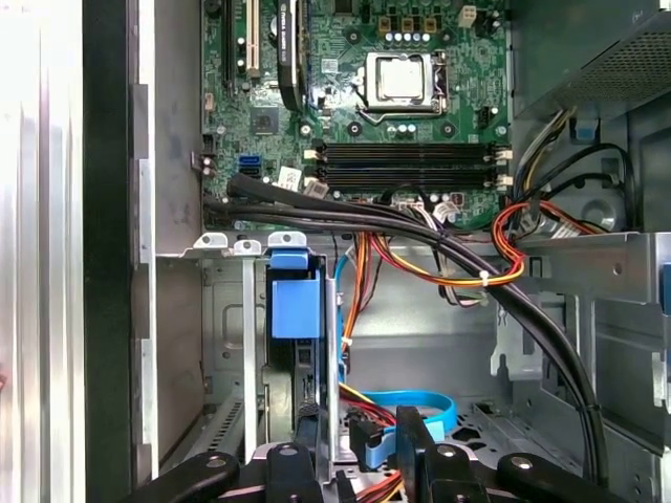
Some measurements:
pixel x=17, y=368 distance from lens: 34 cm
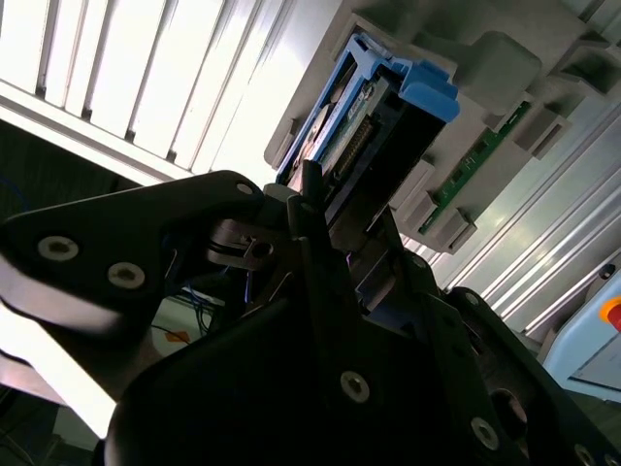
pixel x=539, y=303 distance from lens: 43 cm
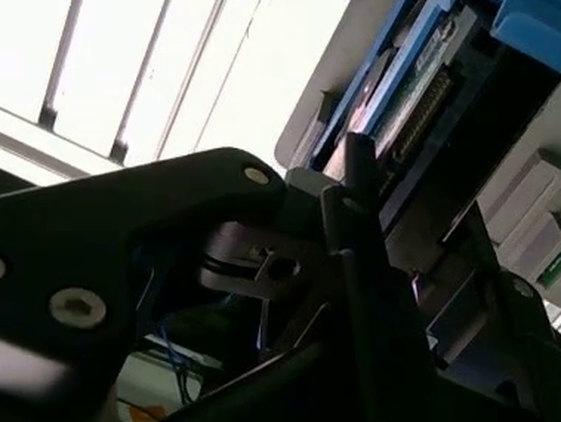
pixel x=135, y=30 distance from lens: 30 cm
